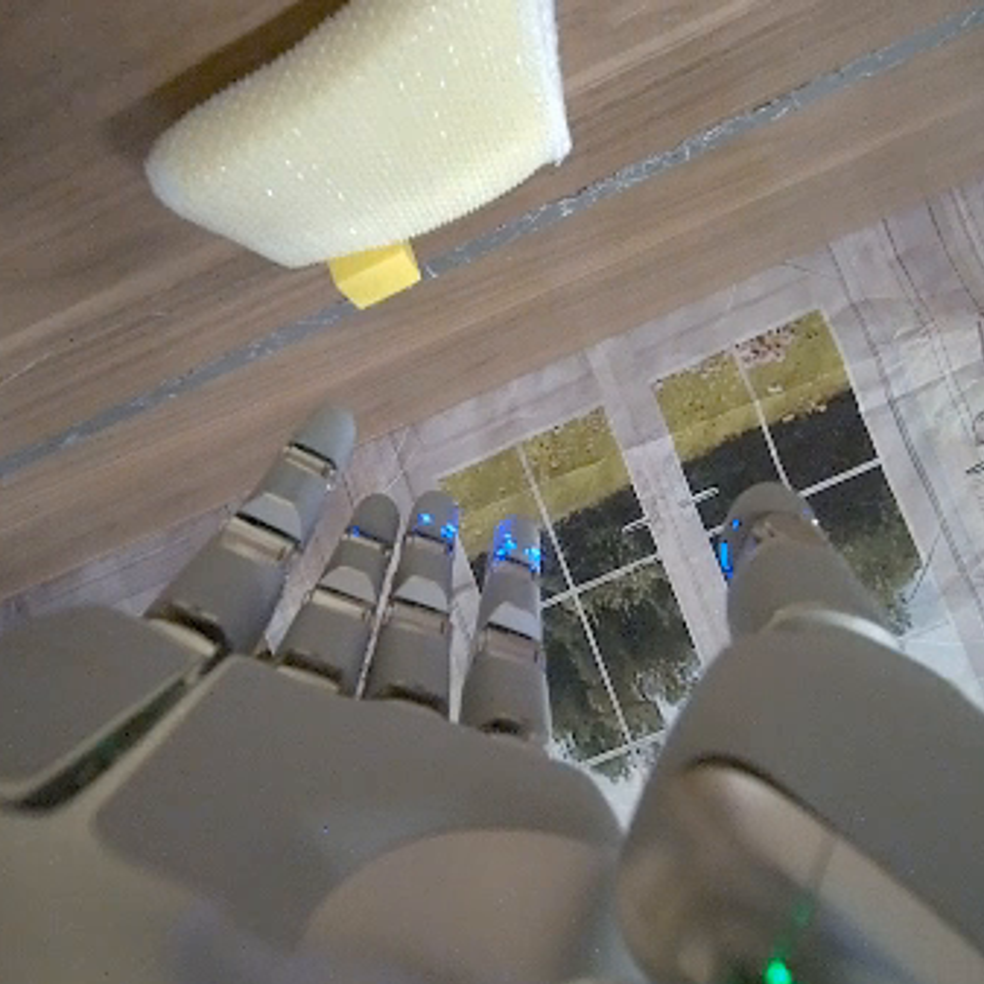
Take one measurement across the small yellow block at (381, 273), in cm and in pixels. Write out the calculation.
Physical size ~ 2.8 cm
Opposite edges: (337, 286), (416, 264)
Size in pixels = sqrt((416 - 337)**2 + (286 - 264)**2) = 82 px
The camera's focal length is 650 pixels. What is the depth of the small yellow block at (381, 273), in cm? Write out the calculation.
Depth = focal length * physical size / size in pixels = 650 * 2.8 / 82 = 22.2 cm
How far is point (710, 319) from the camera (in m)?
0.533
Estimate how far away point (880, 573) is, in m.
0.521
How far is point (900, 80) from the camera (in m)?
0.301
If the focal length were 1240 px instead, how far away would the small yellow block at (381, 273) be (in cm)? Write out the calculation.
Depth = focal length * physical size / size in pixels = 1240 * 2.8 / 82 = 42.3 cm
